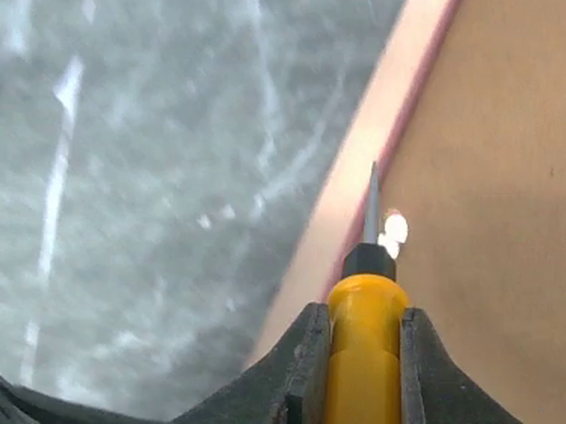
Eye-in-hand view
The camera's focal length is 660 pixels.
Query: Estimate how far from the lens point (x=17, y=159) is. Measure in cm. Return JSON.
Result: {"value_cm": 30.7}
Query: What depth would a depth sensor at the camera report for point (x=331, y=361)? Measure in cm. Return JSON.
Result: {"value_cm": 12.5}
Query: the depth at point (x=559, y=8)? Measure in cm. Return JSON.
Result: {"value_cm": 23.8}
